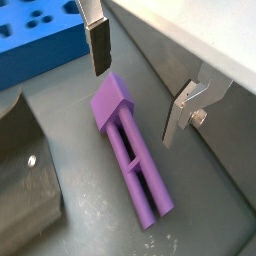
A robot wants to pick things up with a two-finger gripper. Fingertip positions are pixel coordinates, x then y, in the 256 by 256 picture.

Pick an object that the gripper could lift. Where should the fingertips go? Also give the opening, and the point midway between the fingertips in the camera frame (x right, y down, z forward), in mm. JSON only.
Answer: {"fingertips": [[105, 156], [143, 136]], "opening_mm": 58, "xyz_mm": [0, 19, 216]}

